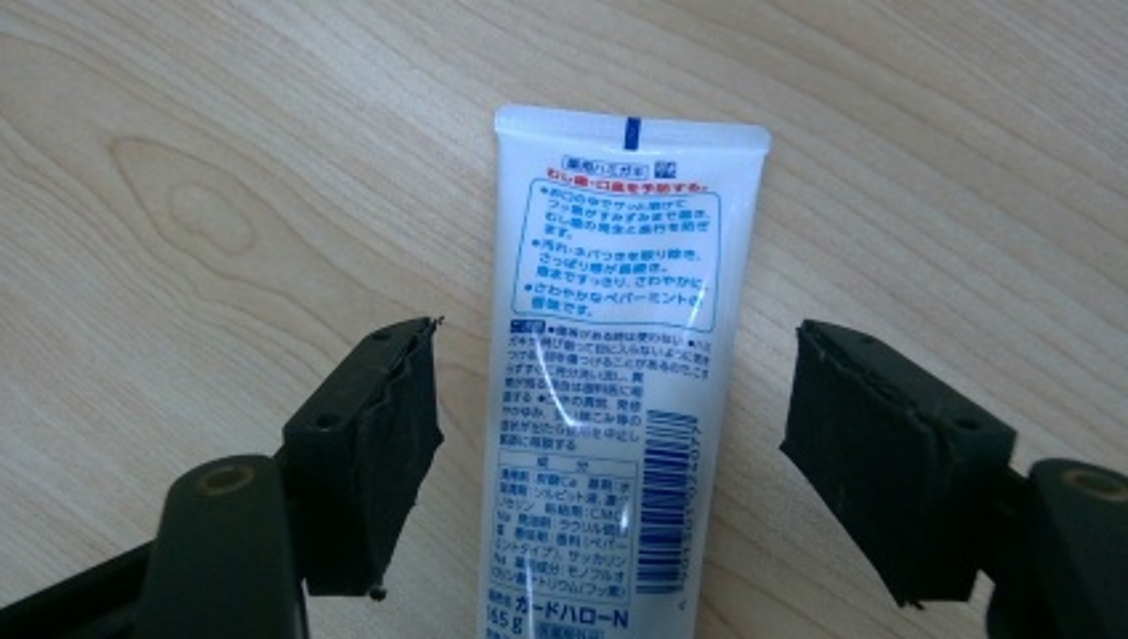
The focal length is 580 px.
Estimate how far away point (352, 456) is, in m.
0.068
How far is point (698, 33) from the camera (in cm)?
13.7
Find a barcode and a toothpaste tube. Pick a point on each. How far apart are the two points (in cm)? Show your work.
Barcode: at (671, 429), depth ≈ 11.2 cm
Toothpaste tube: at (623, 190), depth ≈ 12.7 cm
Gap in the image plane ≈ 5.0 cm
Depth gap = 12.7 − 11.2 = 1.5 cm
Distance = √(gap in the image plane² + depth gap²) = √(5.0² + 1.5²) = 5.2 cm
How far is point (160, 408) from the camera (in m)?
0.138
